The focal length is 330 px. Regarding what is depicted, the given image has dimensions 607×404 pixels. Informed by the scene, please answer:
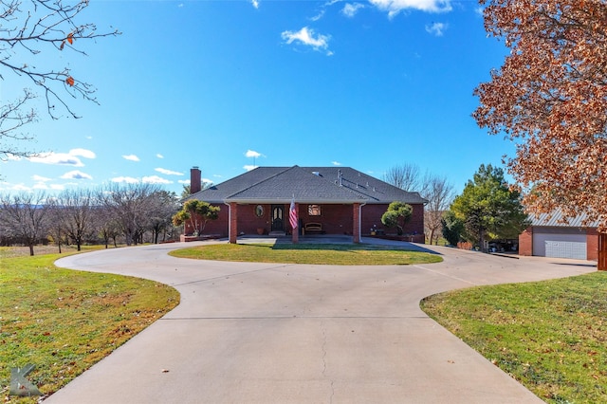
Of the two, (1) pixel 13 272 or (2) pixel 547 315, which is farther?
(1) pixel 13 272

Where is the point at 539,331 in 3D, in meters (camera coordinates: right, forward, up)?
(3.85, 5.45, -2.12)

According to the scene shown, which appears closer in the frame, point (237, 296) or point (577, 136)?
point (577, 136)

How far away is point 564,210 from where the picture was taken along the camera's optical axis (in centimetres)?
680

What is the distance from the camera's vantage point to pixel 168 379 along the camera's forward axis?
3.72m

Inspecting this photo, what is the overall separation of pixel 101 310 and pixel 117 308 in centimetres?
28

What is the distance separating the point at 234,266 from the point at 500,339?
30.9 feet

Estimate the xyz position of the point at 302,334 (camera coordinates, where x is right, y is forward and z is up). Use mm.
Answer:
(-22, 5203, -2065)

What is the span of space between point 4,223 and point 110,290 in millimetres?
31409

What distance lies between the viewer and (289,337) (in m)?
5.09

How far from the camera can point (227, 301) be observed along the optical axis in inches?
287

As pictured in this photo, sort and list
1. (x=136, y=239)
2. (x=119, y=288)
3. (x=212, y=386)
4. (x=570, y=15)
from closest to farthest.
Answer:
(x=212, y=386)
(x=570, y=15)
(x=119, y=288)
(x=136, y=239)

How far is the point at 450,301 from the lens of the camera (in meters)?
7.45

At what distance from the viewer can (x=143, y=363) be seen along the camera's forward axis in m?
4.15

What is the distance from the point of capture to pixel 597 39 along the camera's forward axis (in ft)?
18.2

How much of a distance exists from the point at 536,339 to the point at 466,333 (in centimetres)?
97

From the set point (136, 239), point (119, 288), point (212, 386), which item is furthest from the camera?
point (136, 239)

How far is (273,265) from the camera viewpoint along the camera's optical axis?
42.4 feet

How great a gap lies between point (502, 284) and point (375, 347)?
706 centimetres

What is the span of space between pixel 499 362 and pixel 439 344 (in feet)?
2.64

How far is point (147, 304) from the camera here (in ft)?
23.0

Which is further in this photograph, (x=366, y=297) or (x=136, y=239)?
(x=136, y=239)

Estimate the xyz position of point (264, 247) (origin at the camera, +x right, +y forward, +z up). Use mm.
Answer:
(-2149, 18203, -2511)
